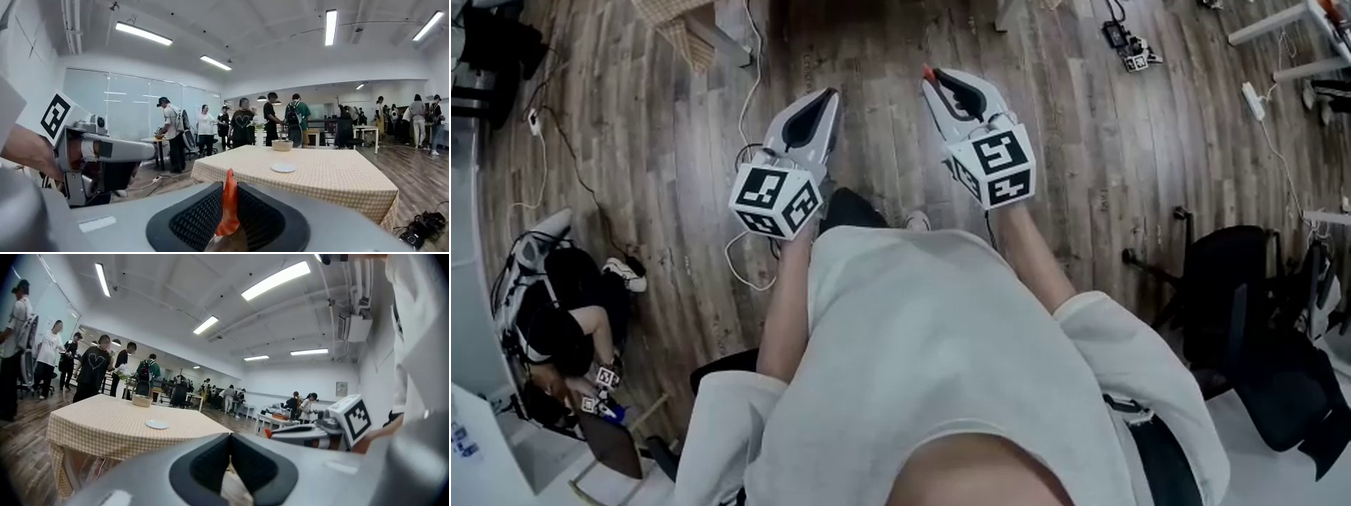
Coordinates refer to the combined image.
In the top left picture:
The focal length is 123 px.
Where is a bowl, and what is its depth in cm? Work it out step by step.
Pixel: (282, 145)
Opposite edges: (271, 145), (292, 145)
Size in pixels = 292 - 271 = 21 px
Real size: about 19.9 cm
Depth = focal length * real size / size in pixels = 123 * 19.9 / 21 = 116.6 cm
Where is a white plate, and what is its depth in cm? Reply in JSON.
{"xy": [282, 168], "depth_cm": 68.0}
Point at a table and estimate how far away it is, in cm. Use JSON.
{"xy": [338, 181], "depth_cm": 43.2}
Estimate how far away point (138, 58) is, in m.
2.768
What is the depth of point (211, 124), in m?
3.632
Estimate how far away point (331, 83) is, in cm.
307.7
